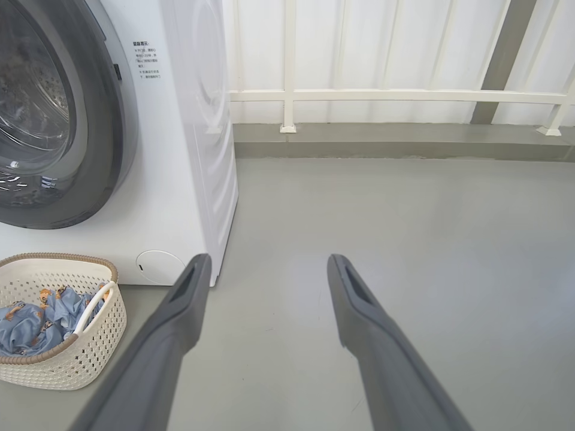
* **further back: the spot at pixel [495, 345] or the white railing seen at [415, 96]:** The white railing seen at [415, 96]
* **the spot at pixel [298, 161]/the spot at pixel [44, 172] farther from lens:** The spot at pixel [298, 161]
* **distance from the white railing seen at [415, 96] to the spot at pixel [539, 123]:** 61 cm
